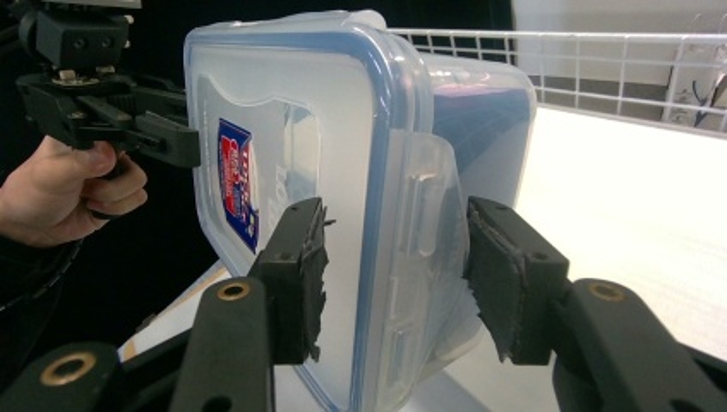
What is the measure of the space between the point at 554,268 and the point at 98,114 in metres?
0.266

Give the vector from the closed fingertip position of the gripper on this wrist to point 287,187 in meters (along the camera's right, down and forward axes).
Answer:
(-0.041, -0.014, 0.046)

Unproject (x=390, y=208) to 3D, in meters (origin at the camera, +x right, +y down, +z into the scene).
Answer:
(0.006, 0.001, 0.085)

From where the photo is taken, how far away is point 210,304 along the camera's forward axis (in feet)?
0.208

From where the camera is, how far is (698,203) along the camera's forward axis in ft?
1.298

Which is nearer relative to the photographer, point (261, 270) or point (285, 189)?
point (261, 270)

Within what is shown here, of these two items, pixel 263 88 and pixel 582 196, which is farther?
pixel 582 196

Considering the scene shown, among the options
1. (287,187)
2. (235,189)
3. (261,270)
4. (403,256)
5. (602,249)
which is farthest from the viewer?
(602,249)

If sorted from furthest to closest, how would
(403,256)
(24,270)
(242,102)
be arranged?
(24,270) → (242,102) → (403,256)

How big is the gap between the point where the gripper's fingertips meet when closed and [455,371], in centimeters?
27.8

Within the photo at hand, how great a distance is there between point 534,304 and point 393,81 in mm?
54

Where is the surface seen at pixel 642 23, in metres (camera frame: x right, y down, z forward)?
(0.961, -0.627, 1.273)

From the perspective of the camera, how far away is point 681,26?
1.204 m

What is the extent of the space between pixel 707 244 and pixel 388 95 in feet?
1.426

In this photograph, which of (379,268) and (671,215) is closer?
(379,268)

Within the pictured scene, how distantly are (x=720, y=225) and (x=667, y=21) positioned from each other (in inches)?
48.78

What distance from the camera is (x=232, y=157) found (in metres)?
0.209

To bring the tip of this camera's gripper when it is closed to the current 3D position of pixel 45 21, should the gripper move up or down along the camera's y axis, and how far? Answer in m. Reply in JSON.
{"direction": "up", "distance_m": 0.121}

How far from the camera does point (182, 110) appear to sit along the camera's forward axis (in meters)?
0.271

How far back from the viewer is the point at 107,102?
0.256m

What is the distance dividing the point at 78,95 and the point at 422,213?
0.263 meters

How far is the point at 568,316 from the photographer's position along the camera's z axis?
0.217 ft

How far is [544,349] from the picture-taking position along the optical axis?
74 mm

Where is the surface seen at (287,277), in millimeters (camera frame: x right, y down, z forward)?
(-14, 14, 70)

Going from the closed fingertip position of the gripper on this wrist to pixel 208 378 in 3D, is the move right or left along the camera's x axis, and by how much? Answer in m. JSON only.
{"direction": "left", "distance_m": 0.030}

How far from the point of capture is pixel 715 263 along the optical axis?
34.3cm

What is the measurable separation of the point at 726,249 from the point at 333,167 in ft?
1.413
